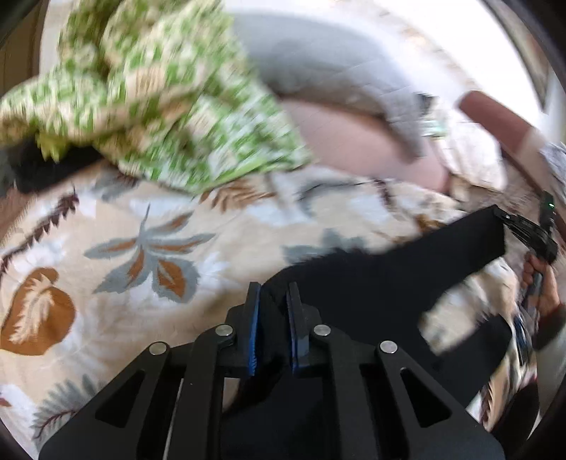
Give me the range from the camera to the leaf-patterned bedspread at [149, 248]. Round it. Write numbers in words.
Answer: nine inches
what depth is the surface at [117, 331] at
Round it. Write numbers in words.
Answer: six inches
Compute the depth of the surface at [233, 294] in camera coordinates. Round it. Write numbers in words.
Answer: eight inches
